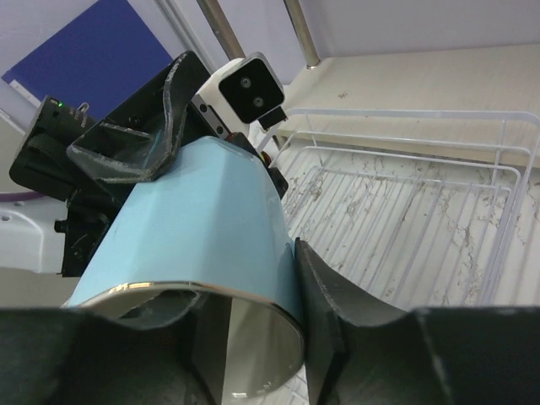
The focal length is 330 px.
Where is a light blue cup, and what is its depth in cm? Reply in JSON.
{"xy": [203, 228], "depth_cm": 10.9}
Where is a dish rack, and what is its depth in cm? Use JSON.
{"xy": [413, 225], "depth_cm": 41.5}
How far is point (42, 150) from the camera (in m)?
0.231
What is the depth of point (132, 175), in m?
0.140
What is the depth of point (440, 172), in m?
0.444
